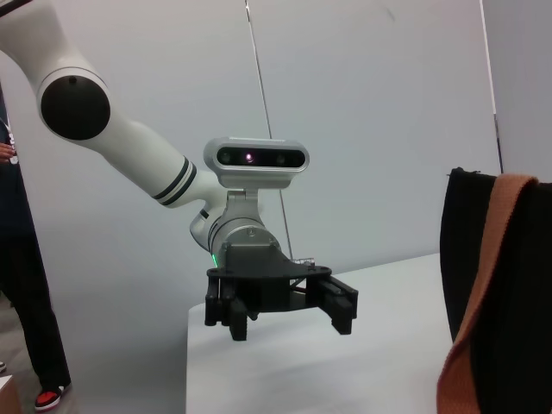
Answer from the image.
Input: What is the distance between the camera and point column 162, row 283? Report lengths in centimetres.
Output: 87.9 cm.
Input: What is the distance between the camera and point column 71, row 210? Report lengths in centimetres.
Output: 85.0 cm.
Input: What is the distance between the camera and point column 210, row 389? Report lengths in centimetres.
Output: 57.7 cm.
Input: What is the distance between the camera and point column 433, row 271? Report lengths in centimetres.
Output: 85.0 cm.
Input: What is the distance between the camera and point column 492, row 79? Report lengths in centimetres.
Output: 93.7 cm.
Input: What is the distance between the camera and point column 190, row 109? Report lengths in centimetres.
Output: 85.7 cm.
